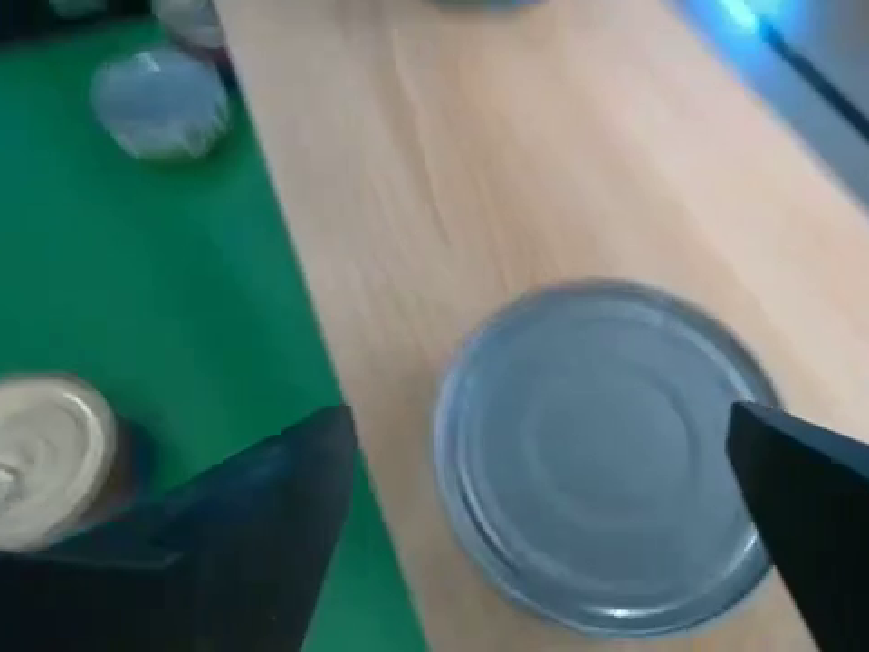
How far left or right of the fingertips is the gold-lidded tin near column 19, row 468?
Left by 228 millimeters
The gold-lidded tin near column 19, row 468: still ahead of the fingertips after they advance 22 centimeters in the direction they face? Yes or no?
No
